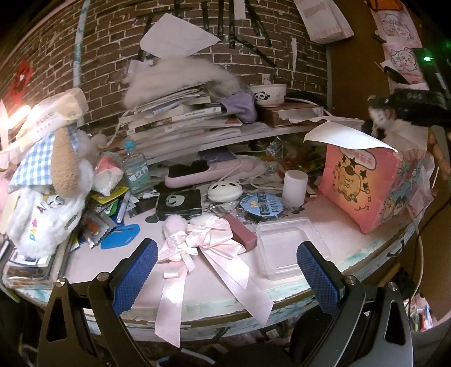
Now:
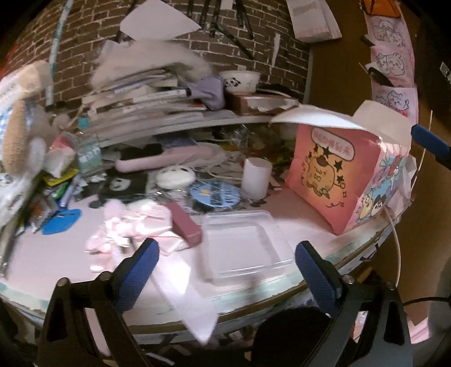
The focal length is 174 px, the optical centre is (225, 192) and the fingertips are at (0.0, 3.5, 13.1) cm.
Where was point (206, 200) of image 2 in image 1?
[256, 211]
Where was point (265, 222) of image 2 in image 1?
[305, 226]
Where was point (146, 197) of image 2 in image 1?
[204, 211]
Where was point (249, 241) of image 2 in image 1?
[294, 243]
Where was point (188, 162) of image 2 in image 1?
[232, 176]
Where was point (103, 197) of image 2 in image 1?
[162, 212]
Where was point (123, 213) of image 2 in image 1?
[188, 227]
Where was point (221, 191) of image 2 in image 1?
[267, 202]
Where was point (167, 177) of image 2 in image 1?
[218, 192]
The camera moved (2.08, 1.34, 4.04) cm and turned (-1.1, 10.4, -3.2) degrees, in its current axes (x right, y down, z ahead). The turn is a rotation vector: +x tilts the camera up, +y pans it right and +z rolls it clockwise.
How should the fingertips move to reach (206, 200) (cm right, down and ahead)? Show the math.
In image 1: (256, 211)
Lens distortion: small
Corrected for the turn = (256, 211) rotated by (1.1, -10.4, 3.2) degrees = (223, 208)
Shift in x = 223 − 206 = 17 px
Pixels from centre = 223 − 225 = -2 px
Depth = (focal length × move right − pixels from centre × move ahead) ÷ shift = (174 × 2.08 − (-2) × 4.04) ÷ 17 = (361.92 − (-8.08)) ÷ 17 = 370 ÷ 17 = 21.8 cm
Right of the camera = (x − centre x) × depth ÷ focal length = (206 − 225) × 21.8 ÷ 174 = -2.4 cm
Down from the camera = (y − centre y) × depth ÷ focal length = (200 − 192) × 21.8 ÷ 174 = 1.0 cm
From the fingertips = (right, down, depth) − fingertips = (-2.4, 1.0, 21.8) − (0.0, 3.5, 13.1) = (-2.4, -2.5, 8.7) cm
Between the fingers? no
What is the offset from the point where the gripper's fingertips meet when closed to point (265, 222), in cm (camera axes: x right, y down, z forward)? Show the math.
In image 1: (305, 226)
Lens distortion: small
Corrected for the turn = (305, 226) rotated by (1.1, -10.4, 3.2) degrees = (267, 224)
Shift in x = 267 − 265 = 2 px, too small to triangulate
Estimated depth ≈ 21.1 cm
Right of the camera ≈ 5.0 cm
Down from the camera ≈ 3.7 cm
From the fingertips = (right, down, depth) − fingertips = (5.0, 3.7, 21.1) − (0.0, 3.5, 13.1) = (5.0, 0.2, 8.0) cm
Between the fingers? no
